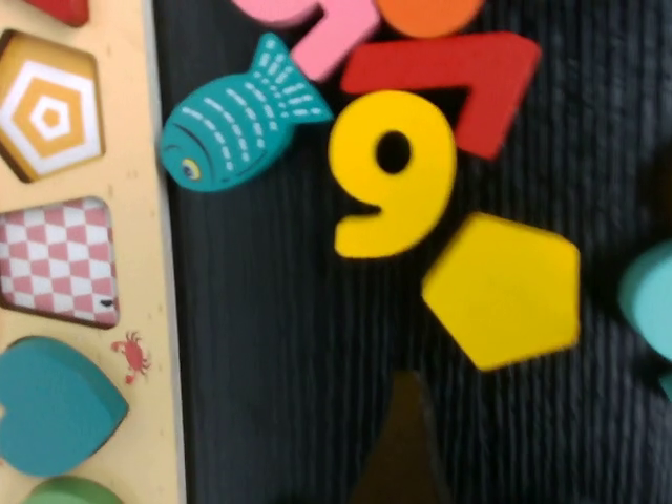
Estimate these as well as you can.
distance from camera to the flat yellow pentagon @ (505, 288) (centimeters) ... 14
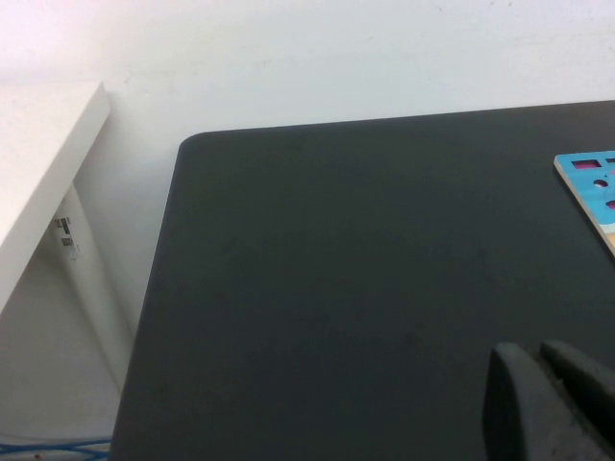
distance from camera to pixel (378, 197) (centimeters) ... 50
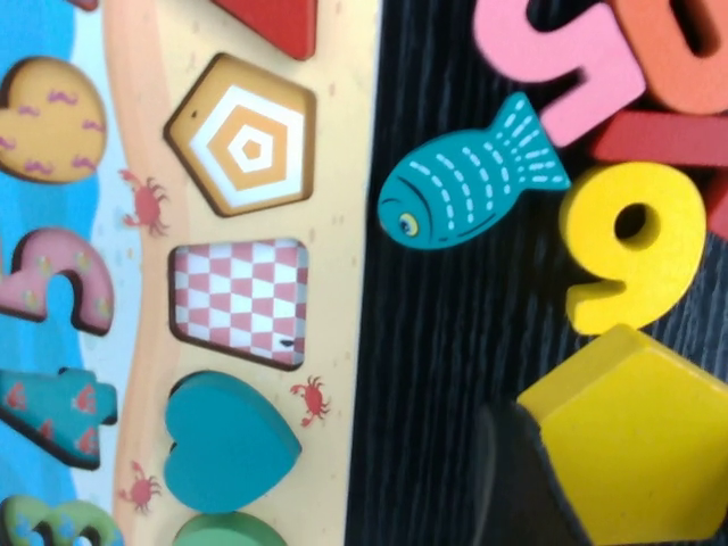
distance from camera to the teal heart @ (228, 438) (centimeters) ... 17
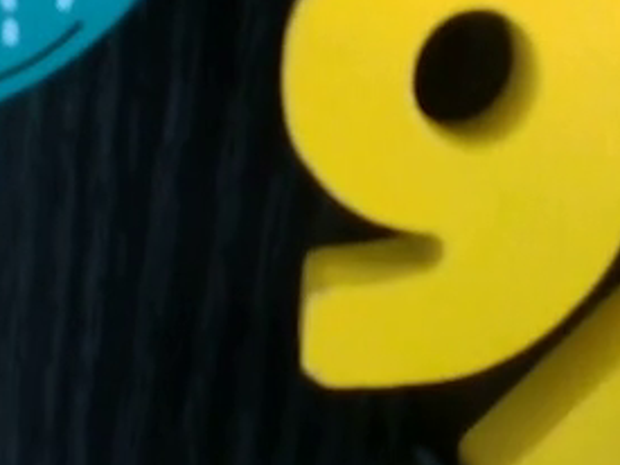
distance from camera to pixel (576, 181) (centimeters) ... 10
